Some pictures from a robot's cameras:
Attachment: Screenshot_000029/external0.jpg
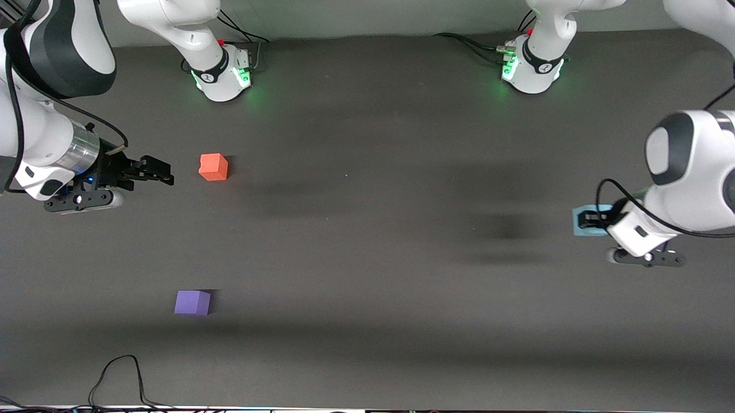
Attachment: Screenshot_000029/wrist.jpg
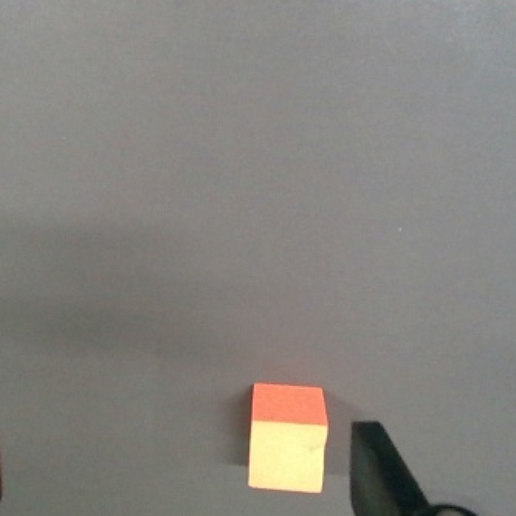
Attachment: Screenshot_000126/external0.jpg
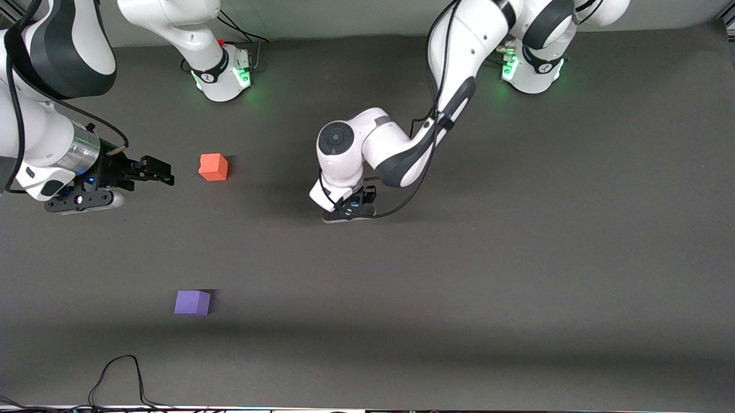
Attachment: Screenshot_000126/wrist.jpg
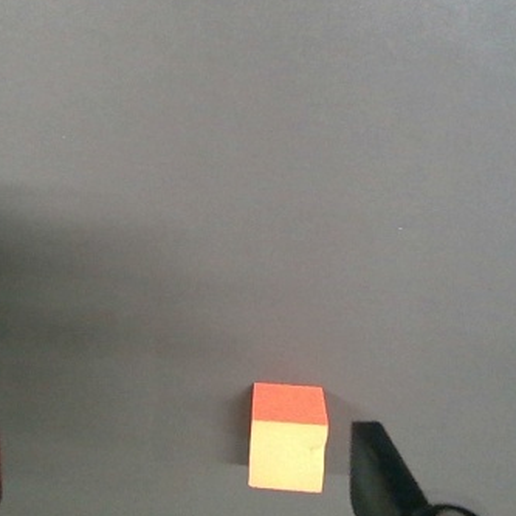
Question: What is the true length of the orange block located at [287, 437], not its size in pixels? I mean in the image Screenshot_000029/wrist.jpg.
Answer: 8.5 centimeters.

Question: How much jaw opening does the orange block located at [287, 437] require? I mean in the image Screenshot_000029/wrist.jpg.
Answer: 5.9 centimeters.

